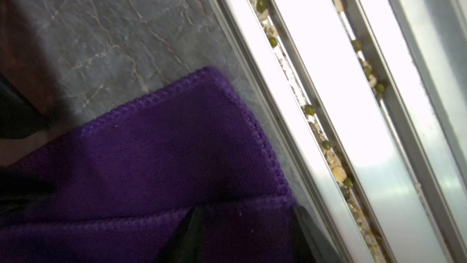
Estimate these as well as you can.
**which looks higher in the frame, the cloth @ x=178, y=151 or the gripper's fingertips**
the cloth @ x=178, y=151

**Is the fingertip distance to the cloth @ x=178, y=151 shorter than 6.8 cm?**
yes

